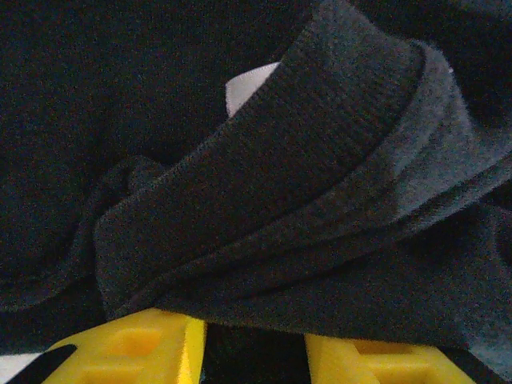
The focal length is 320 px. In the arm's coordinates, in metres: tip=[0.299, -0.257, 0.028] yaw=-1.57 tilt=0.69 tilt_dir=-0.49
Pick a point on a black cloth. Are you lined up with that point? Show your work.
Black cloth: pixel (337, 243)
Spot straight below the gripper: (254, 311)
Gap right in the image ≈ 0.005 m
Gap up in the image ≈ 0.021 m
Image right, in the arm's axes = (cos(yaw), sin(yaw)) = (cos(-1.57), sin(-1.57)) = (0.001, -1.000)
Image up, in the arm's axes = (-sin(yaw), cos(yaw)) = (1.000, 0.001)
Move = gap right × image right + gap up × image up = 0.005 × (0.001, -1.000) + 0.021 × (1.000, 0.001) = (0.021, -0.005) m
Target = tip + move = (0.299, -0.257) + (0.021, -0.005) = (0.320, -0.262) m
Length of the move = √(0.021² + (-0.005)²) = 0.022 m
Lined up (within 0.02 m)? 0.022 ≥ 0.02, so no
